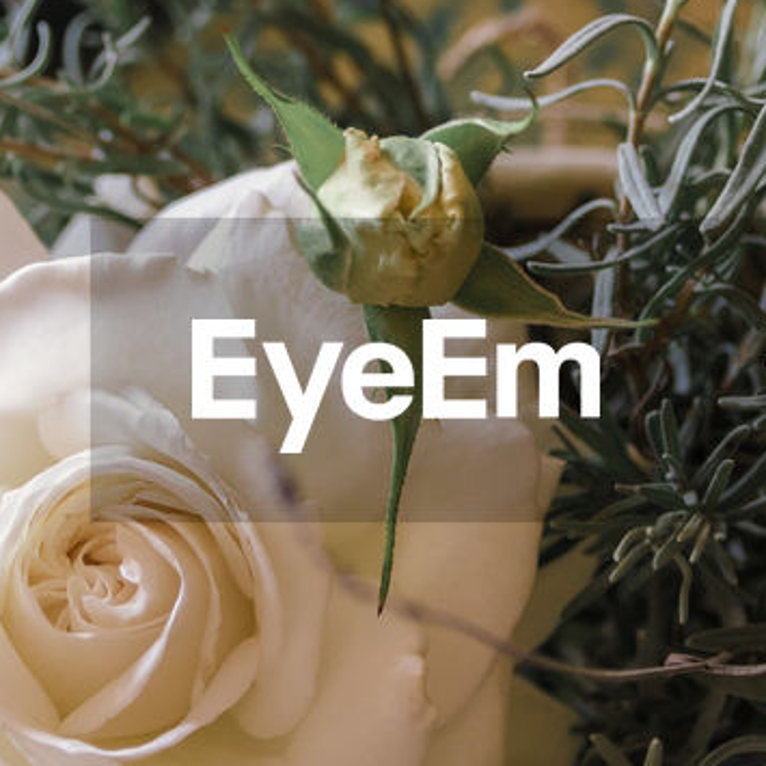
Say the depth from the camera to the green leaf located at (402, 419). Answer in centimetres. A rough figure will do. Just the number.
31
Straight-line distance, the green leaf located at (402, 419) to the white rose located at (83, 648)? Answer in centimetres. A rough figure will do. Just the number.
4
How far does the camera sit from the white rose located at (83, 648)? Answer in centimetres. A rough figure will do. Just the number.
33
